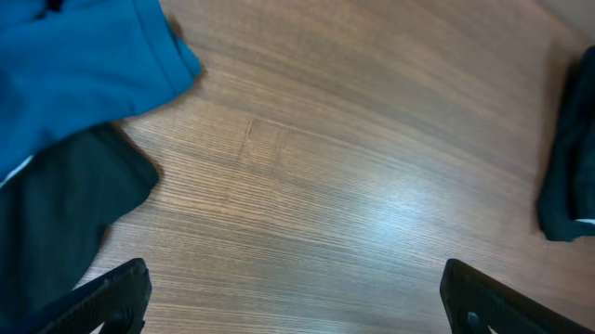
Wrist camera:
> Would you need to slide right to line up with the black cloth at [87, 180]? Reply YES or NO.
NO
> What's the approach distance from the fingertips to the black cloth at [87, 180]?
Roughly 12.6 cm ahead of the tips.
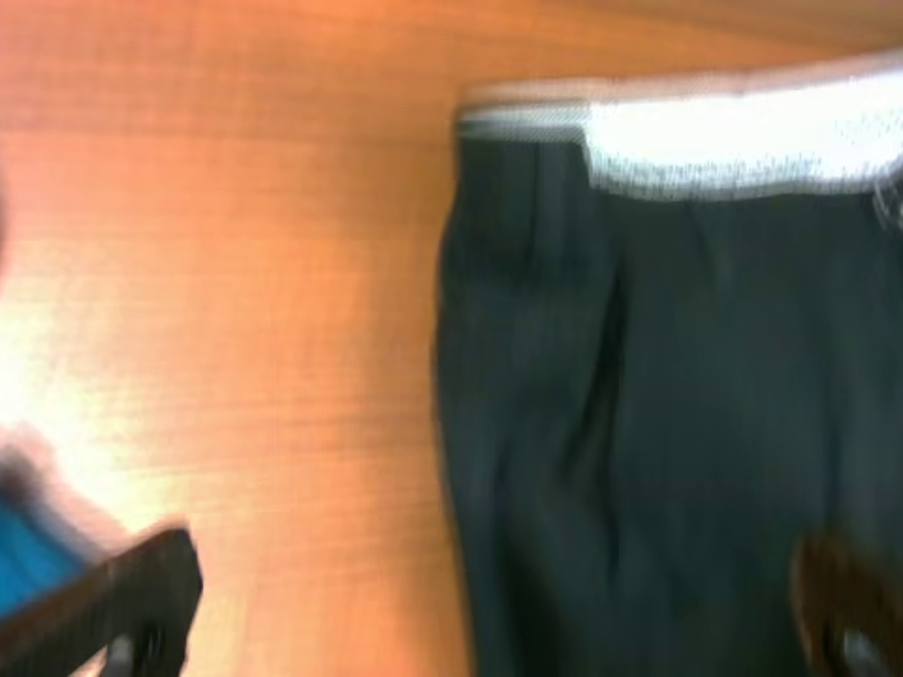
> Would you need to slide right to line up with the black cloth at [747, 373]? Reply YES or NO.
YES
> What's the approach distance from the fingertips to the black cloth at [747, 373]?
Roughly 18.5 cm ahead of the tips.
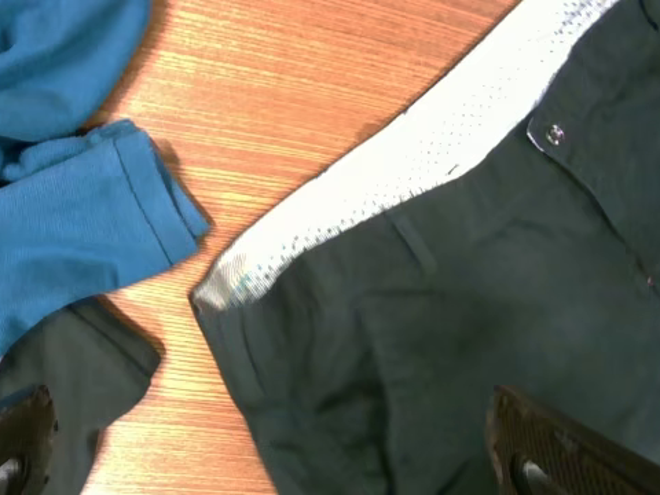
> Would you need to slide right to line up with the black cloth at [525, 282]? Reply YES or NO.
YES
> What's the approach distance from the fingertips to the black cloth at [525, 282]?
Roughly 19.5 cm ahead of the tips.
